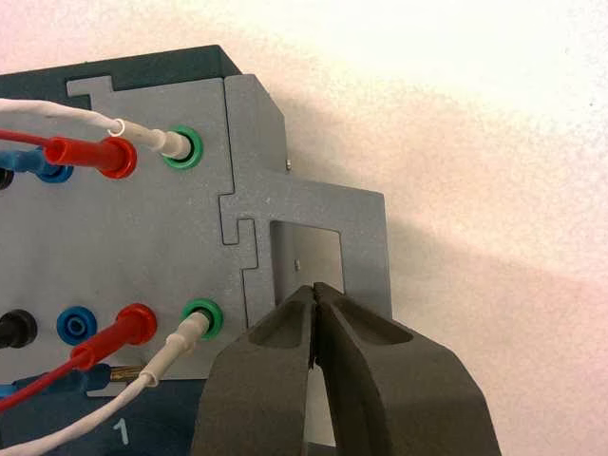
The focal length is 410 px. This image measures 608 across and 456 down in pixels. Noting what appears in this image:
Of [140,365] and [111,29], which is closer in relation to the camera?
[140,365]

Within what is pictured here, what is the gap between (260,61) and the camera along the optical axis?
0.153 metres

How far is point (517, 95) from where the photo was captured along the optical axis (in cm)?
14.6

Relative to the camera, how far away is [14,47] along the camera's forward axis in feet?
0.527

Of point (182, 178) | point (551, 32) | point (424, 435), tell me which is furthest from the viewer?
point (551, 32)

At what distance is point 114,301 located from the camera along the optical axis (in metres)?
0.122

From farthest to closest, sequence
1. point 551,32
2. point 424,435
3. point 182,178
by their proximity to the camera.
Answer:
point 551,32
point 182,178
point 424,435

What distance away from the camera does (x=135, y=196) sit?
118mm

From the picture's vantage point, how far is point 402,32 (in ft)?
0.483

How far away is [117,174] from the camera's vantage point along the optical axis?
11.3cm

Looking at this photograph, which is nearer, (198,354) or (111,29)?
(198,354)

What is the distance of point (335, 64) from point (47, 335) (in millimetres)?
137

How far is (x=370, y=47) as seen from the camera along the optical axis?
0.149 meters

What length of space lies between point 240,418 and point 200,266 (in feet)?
0.185

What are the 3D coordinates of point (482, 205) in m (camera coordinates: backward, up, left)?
(-0.151, 0.008, -0.065)

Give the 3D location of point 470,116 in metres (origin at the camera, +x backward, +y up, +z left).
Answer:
(-0.148, 0.041, -0.060)

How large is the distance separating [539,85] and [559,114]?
0.041 feet

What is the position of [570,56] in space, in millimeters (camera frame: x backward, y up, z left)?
(-144, 60, -94)

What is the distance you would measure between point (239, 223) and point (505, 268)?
0.102m

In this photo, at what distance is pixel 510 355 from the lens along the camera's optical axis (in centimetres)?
15.5

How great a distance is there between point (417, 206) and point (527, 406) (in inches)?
3.44

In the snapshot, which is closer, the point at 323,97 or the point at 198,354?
the point at 198,354

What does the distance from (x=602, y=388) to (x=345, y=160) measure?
12.8cm
